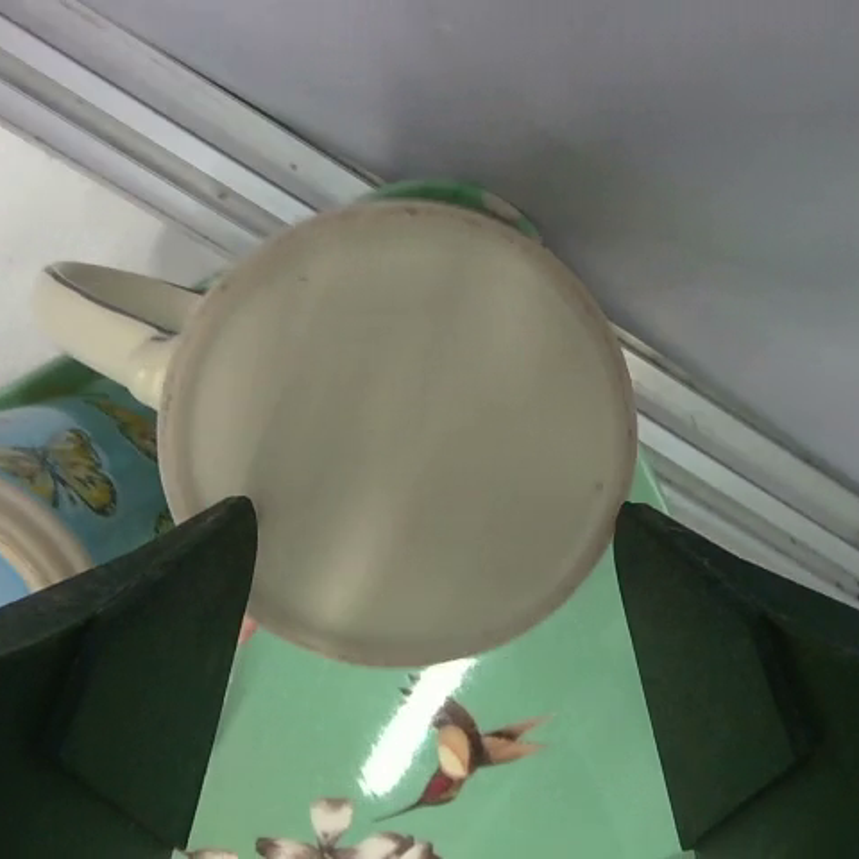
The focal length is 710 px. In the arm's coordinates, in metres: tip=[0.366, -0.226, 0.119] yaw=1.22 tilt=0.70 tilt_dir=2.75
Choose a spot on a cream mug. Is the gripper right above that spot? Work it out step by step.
Cream mug: at (403, 376)
Where the gripper would land: (435, 515)
Error right in the image ≈ -0.007 m
Error up in the image ≈ 0.030 m
Image right, in the arm's axes = (cos(yaw), sin(yaw)) = (cos(1.22), sin(1.22)) = (0.344, 0.939)
Image up, in the arm's axes = (-sin(yaw), cos(yaw)) = (-0.939, 0.344)
Move = error right · image right + error up · image up = -0.007 · (0.344, 0.939) + 0.030 · (-0.939, 0.344) = (-0.031, 0.004) m
Goal = tip + move = (0.366, -0.226) + (-0.031, 0.004) = (0.335, -0.222) m
Distance to move = √((-0.031)² + 0.004²) = 0.031 m
Lined up (within 0.02 m)? 0.031 ≥ 0.02, so no
